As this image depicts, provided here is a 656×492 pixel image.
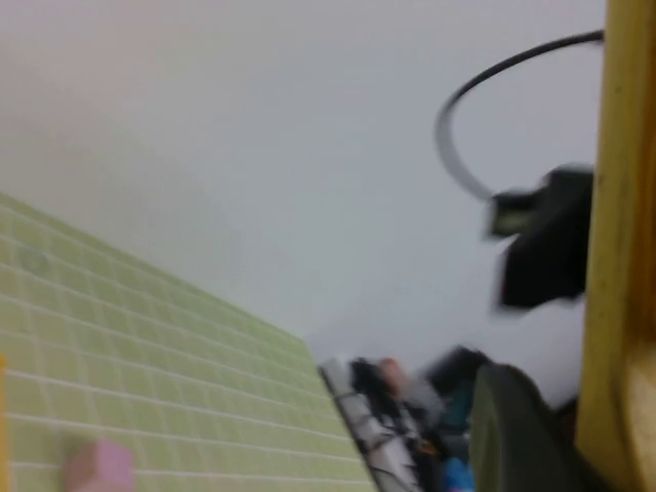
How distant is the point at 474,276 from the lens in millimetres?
1122

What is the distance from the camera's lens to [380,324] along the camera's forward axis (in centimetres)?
113.1

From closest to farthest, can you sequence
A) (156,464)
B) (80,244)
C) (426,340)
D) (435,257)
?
(156,464) → (80,244) → (435,257) → (426,340)

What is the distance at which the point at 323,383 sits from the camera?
998 mm

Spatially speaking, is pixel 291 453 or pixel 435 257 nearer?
pixel 291 453

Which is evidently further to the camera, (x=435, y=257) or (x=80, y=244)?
(x=435, y=257)

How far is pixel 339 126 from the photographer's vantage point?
0.71 m

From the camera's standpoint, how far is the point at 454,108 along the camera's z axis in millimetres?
763

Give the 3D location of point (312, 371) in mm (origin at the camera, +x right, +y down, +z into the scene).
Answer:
(-19, 189, 1001)

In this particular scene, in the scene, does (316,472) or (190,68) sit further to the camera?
(316,472)

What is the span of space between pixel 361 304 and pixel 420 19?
53.5cm

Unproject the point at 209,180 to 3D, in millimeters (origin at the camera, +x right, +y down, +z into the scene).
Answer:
(-129, -84, 698)

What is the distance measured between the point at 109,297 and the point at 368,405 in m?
0.56

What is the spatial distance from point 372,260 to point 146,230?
373mm

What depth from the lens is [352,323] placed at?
3.569 feet

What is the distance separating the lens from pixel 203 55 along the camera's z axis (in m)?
0.57

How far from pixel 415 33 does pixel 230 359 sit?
0.45 m

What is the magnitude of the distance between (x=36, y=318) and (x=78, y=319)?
0.171ft

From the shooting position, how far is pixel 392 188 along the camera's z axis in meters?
0.84

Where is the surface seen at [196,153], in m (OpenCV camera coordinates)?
(-0.136, -0.108, 0.661)

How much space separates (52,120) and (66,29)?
9.4 centimetres

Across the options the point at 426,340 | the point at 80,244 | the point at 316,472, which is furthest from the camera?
the point at 426,340

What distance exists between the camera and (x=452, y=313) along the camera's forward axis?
1.20 metres
